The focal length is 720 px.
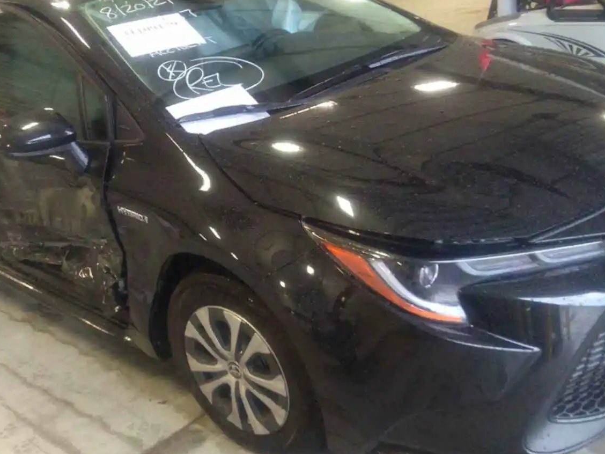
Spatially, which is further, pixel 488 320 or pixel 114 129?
pixel 114 129

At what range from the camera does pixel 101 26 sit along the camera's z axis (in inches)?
88.8

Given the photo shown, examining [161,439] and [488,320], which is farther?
[161,439]

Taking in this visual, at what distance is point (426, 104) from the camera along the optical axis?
208cm

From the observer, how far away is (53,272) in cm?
257

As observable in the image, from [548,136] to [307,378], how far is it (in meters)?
0.87

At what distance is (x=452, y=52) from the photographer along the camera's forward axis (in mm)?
2544

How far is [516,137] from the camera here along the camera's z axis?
1.88 m

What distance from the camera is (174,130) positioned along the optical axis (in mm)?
2014

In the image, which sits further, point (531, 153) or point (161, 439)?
point (161, 439)

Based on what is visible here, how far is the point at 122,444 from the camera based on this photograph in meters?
2.32

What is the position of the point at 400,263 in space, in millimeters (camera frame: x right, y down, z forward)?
(214, 80, 1609)

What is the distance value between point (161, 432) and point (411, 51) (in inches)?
61.0

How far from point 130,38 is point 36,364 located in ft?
4.58

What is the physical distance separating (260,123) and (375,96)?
365 millimetres

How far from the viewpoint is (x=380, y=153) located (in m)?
1.82

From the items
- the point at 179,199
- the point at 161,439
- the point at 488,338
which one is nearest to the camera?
the point at 488,338

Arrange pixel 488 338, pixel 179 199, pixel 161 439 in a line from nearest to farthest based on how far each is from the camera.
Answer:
1. pixel 488 338
2. pixel 179 199
3. pixel 161 439

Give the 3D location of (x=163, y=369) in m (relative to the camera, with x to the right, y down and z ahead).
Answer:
(-0.52, 0.53, 2.66)

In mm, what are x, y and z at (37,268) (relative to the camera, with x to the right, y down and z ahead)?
(-1001, 157, 2643)

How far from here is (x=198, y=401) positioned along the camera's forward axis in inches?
88.8

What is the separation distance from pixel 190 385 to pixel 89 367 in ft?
2.32

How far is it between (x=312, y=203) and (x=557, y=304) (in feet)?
1.89
